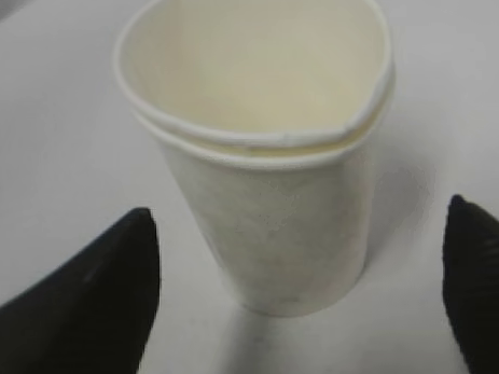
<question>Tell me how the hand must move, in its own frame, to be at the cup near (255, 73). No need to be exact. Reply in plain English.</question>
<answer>It needs 13 mm to the left, 17 mm up and 66 mm forward.</answer>
